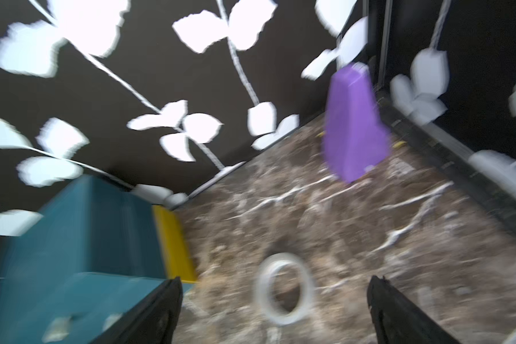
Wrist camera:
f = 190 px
Need the left-right offset of the yellow strip at (178, 265) wrt the fingertips.
Left 20.5 cm
Give the horizontal offset in the image from the fingertips to the tape roll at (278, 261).
Right 0.8 cm
14 cm forward along the gripper axis — would that still leave it short of the tape roll?
Yes
Measured only along the gripper's pointing direction, how far away from the fingertips is the yellow strip at (178, 265)?
22.8 cm
